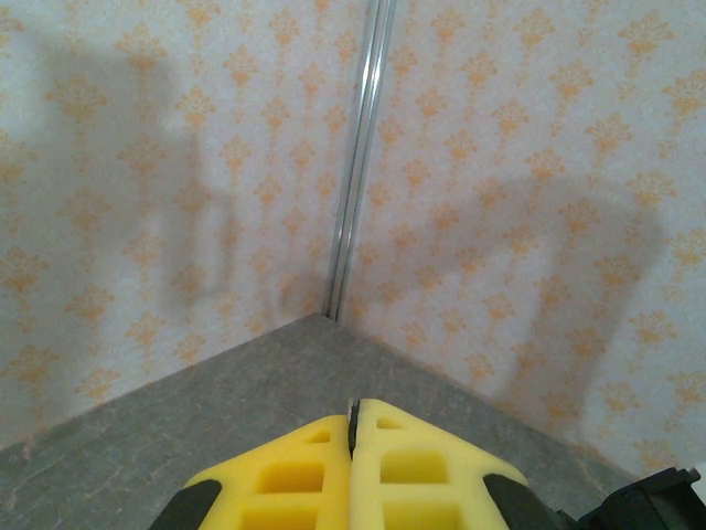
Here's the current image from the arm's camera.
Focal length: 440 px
Prompt: How much distance separates the camera from the surface at [127, 98]?
Response: around 50.5 cm

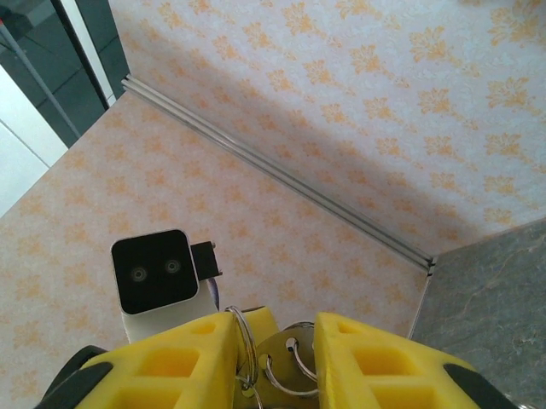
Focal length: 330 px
Prompt: How much distance separates the camera from the surface at [306, 105]?
Response: around 65.6 cm

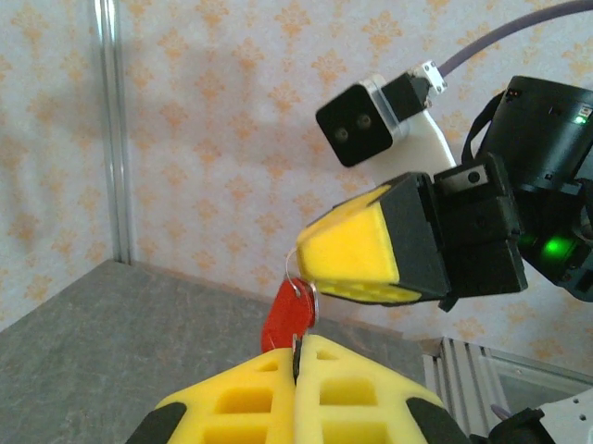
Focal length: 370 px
Prompt: How much distance separates the camera from the surface at [520, 158]?
Response: around 22.1 cm

